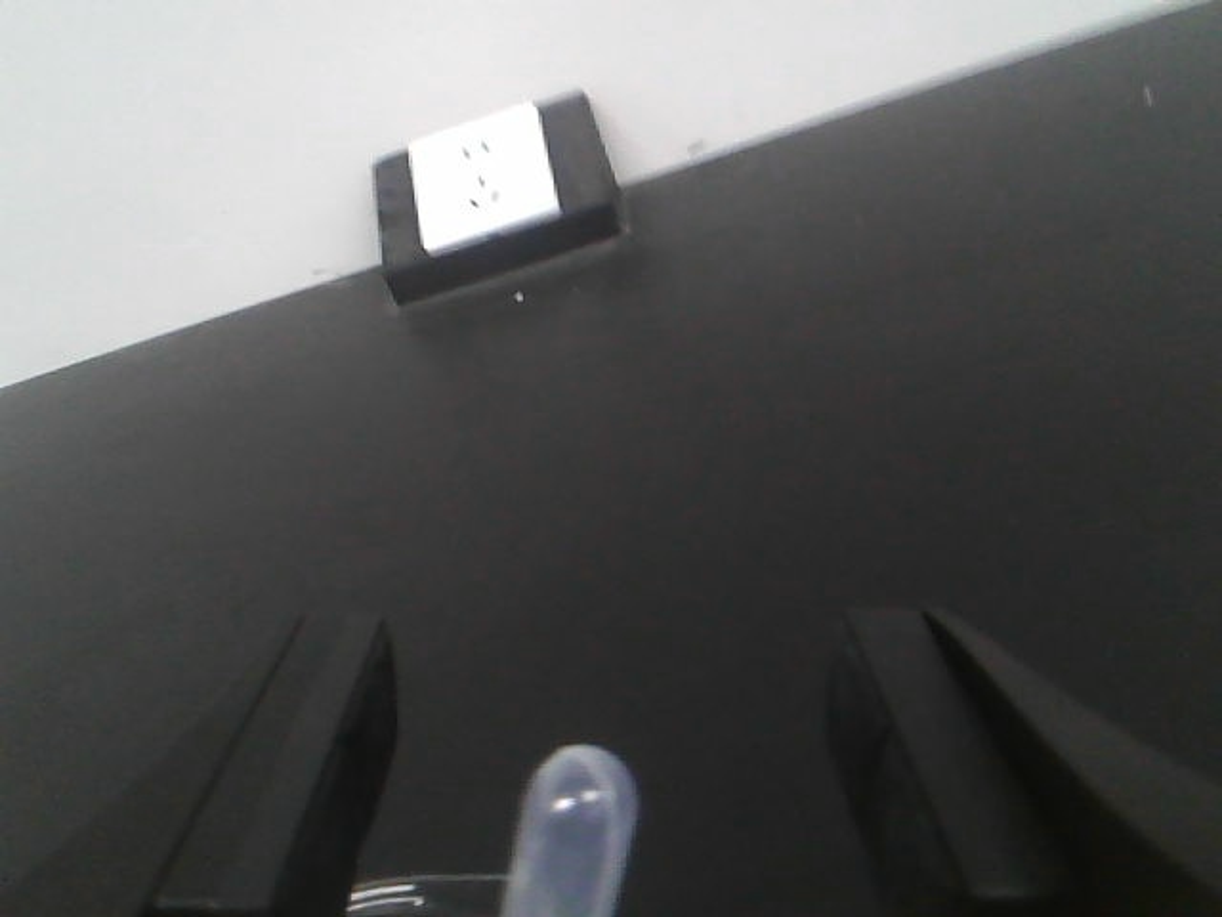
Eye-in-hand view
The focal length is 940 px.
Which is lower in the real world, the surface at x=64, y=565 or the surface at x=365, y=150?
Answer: surface at x=64, y=565
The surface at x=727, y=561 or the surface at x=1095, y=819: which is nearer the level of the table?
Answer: surface at x=727, y=561
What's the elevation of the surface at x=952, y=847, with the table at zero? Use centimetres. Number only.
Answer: 13.5
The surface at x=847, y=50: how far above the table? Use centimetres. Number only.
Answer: 3.6
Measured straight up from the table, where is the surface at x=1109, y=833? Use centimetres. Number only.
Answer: 14.0
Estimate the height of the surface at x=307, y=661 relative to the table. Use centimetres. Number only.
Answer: 14.7
